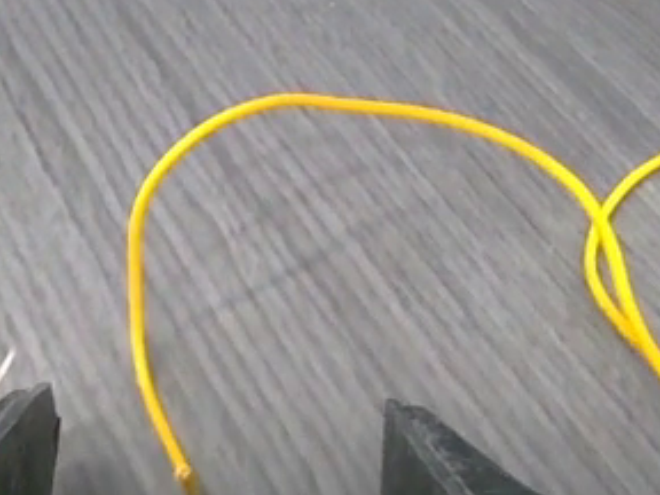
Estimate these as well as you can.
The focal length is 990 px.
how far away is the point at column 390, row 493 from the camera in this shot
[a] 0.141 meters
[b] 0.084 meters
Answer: [a] 0.141 meters
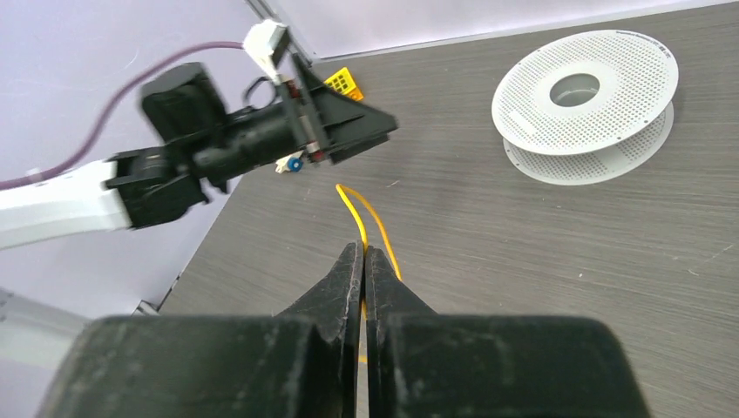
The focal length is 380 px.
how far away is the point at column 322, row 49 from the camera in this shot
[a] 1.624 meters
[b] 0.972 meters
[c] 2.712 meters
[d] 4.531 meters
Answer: [b] 0.972 meters
